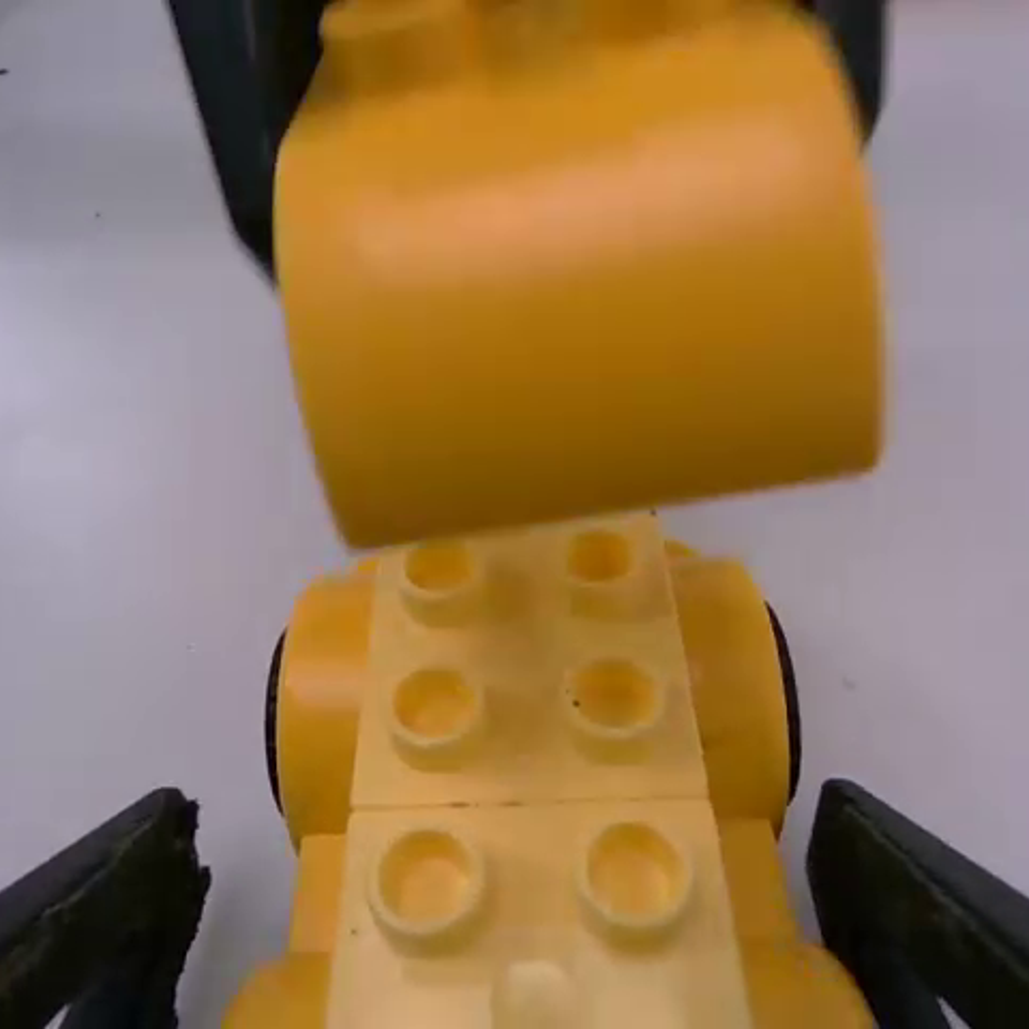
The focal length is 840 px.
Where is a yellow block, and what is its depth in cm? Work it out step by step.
Position in the image: (577, 256)
Edges: (279, 282), (866, 209)
Span in the image = √((866 - 279)² + (282 - 209)²) = 592 px
True span ≈ 3.1 cm
Depth = focal length × true span / span in the image = 840 × 3.1 / 592 = 4.4 cm
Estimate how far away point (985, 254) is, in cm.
20.3
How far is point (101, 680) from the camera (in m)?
0.135
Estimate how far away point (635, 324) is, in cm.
4.5
